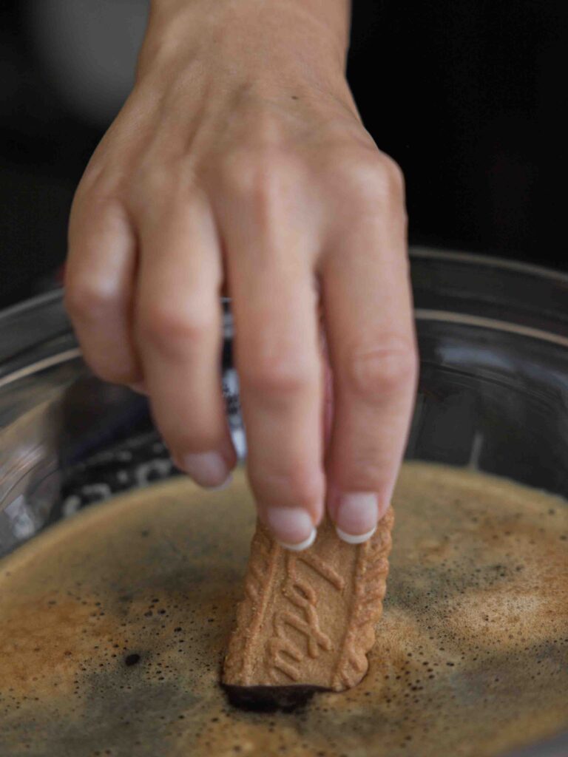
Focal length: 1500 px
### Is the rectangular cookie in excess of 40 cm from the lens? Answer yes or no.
no

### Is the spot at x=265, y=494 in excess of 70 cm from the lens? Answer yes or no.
no

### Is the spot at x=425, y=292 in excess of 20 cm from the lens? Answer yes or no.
yes

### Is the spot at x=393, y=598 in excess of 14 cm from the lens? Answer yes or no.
yes

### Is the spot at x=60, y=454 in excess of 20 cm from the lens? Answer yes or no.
yes

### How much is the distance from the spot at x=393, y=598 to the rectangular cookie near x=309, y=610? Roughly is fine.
3 cm

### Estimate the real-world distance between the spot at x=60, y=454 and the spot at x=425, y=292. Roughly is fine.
12 cm

